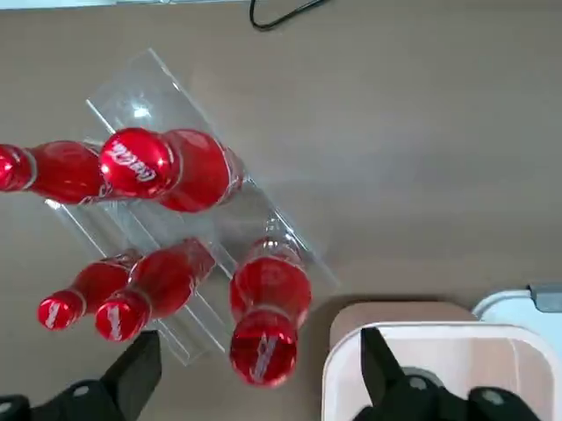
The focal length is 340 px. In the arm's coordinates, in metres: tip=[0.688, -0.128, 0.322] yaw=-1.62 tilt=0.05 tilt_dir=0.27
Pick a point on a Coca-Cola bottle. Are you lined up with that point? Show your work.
Coca-Cola bottle: pixel (263, 320)
Where the gripper would land: (263, 330)
Offset right in the image ~ 0.001 m
Offset up in the image ~ 0.010 m
Image right, in the arm's axes = (cos(yaw), sin(yaw)) = (cos(-1.62), sin(-1.62)) = (-0.049, -0.999)
Image up, in the arm's axes = (-sin(yaw), cos(yaw)) = (0.999, -0.049)
Move = offset right * image right + offset up * image up = 0.001 * (-0.049, -0.999) + 0.010 * (0.999, -0.049) = (0.010, -0.001) m
New position = tip + move = (0.688, -0.128) + (0.010, -0.001) = (0.698, -0.129) m
Distance to move = sqrt(0.010**2 + (-0.001)**2) = 0.010 m
Lined up (within 0.02 m)? 0.010 < 0.02, so yes
